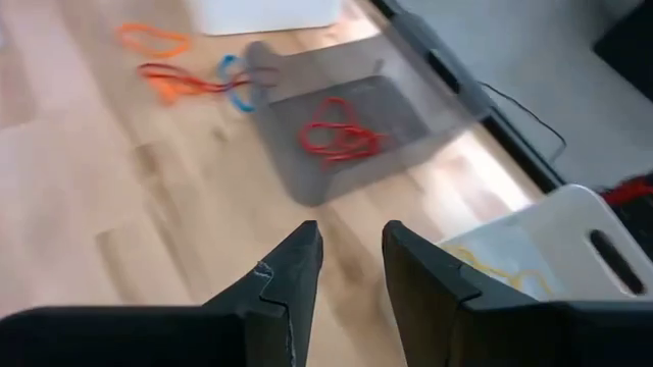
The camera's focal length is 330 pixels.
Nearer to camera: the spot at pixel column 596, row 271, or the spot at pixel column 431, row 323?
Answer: The spot at pixel column 431, row 323.
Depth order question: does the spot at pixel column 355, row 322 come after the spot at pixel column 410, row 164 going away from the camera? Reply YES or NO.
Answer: NO.
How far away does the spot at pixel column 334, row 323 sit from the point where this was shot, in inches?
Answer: 10.5 in.
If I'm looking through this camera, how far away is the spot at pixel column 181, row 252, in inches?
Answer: 10.6 in.
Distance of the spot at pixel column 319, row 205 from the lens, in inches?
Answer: 12.2 in.
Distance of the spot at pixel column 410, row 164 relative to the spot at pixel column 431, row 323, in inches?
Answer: 10.8 in.
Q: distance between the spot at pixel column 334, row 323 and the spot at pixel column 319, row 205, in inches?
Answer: 4.0 in.
